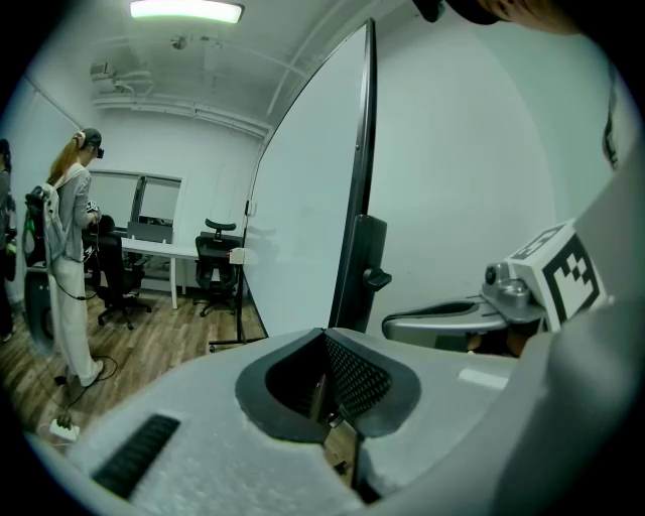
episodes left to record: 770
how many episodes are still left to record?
770 episodes
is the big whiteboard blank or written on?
looks blank
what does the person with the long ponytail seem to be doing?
standing with a headset and backpack on
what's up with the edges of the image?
dark, rounded fisheye corners
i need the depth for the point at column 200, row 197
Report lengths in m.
1.89
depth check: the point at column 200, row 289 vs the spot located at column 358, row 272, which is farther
point at column 200, row 289
